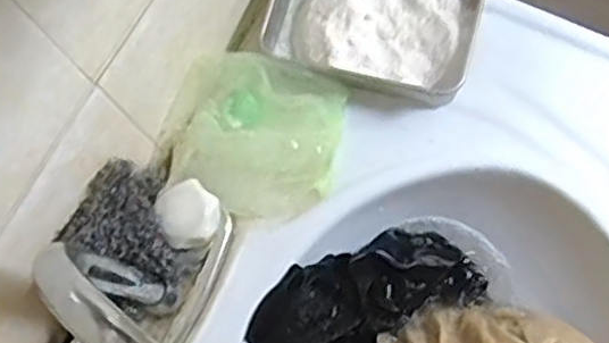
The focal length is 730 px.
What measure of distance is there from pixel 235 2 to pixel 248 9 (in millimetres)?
29

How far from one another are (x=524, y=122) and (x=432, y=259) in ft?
0.411

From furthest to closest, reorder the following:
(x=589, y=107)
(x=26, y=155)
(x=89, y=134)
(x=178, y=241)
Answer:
(x=589, y=107), (x=178, y=241), (x=89, y=134), (x=26, y=155)

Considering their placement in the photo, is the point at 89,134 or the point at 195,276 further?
the point at 195,276

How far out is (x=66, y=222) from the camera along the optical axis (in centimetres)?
43.3

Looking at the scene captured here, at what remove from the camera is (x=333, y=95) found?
0.529m

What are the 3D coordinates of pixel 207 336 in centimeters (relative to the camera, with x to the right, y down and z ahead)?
(-6.6, 11.3, 51.8)

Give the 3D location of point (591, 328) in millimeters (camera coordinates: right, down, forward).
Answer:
(219, 120, 557)

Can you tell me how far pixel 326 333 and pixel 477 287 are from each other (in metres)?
0.134

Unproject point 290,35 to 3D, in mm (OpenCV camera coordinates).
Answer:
(-11, -103, 551)

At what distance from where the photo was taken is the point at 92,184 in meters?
0.443

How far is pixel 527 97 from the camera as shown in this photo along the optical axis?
0.523m

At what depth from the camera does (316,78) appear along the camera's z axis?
52.6 centimetres

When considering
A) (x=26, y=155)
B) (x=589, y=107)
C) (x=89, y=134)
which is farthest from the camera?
(x=589, y=107)

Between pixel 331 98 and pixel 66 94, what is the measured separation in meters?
0.207

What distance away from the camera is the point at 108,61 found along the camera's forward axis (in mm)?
401

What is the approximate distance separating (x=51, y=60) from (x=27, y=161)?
0.055m

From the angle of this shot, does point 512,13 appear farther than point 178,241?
Yes

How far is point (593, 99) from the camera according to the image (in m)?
0.516

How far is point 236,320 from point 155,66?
188 millimetres

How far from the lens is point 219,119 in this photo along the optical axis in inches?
20.88

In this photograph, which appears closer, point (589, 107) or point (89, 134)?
point (89, 134)

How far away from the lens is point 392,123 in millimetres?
529
